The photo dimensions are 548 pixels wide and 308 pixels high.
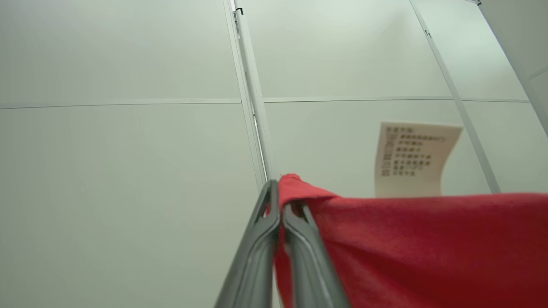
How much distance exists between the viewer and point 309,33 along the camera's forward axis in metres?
0.996

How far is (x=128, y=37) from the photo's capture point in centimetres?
76.8

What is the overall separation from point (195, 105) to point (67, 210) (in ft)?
1.417

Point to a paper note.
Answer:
[414, 157]

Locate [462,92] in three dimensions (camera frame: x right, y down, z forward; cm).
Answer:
(94.9, -31.3, 111.5)

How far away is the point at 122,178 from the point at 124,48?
1.370 feet

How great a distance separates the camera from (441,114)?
1.041 m

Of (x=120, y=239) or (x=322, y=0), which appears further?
(x=322, y=0)

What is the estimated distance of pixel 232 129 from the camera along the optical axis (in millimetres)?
760

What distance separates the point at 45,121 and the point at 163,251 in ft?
1.528

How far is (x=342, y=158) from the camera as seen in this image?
82.1 cm

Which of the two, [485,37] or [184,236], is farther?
[485,37]

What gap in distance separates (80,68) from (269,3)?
2.396ft

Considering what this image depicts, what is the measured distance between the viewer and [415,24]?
1243mm

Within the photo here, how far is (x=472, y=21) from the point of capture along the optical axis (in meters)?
1.399

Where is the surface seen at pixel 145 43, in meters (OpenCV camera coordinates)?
(-0.411, -0.354, 0.778)

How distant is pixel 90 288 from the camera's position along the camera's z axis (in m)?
0.518

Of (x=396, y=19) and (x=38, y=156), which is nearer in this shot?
(x=38, y=156)
